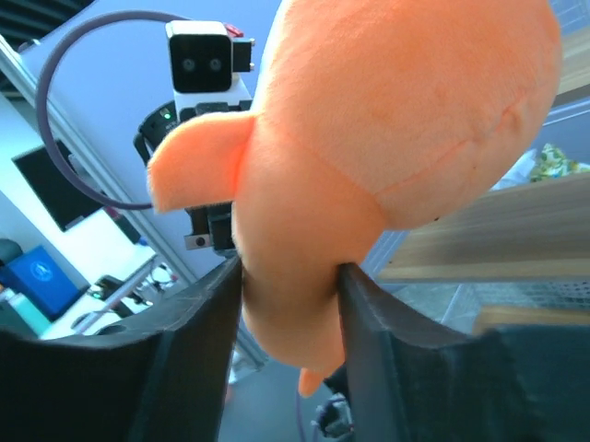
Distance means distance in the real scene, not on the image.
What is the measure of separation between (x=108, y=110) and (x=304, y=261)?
780 millimetres

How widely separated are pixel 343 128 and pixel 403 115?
0.02m

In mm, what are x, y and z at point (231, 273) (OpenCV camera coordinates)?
(-24, 19, 126)

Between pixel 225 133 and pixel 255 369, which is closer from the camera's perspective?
pixel 225 133

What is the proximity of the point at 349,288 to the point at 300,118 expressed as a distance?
52mm

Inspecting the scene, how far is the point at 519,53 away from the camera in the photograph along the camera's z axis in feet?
0.30

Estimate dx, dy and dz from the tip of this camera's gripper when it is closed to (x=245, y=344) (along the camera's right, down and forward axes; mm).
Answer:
(-138, 300, 767)

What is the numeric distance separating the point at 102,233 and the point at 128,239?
288 millimetres

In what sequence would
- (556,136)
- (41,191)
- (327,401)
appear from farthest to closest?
(41,191), (556,136), (327,401)

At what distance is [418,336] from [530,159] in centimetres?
86.9

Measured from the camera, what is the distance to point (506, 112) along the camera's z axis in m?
0.10

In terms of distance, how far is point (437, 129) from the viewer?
97 mm

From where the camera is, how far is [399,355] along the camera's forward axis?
0.06 m

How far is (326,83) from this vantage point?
95 millimetres

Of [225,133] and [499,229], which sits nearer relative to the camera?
[225,133]

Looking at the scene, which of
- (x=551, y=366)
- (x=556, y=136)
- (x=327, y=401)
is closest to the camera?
(x=551, y=366)

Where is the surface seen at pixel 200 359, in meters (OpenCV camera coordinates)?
(-0.028, 0.039, 0.099)

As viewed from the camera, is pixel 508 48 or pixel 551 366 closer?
pixel 551 366

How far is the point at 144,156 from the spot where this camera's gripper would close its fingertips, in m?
0.23

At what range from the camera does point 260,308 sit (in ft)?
0.46

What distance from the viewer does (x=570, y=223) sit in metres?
0.37

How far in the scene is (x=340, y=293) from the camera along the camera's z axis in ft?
0.41

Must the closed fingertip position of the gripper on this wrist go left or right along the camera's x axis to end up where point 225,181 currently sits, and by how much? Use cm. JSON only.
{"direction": "left", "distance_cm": 2.1}

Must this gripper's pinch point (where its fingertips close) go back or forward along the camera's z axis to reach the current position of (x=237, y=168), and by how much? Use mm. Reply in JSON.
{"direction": "back", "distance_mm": 28}

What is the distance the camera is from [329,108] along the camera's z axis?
0.317 feet

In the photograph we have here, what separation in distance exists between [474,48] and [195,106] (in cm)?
20.6

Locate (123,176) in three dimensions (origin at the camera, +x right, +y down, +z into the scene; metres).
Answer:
(-0.385, -0.093, 0.780)
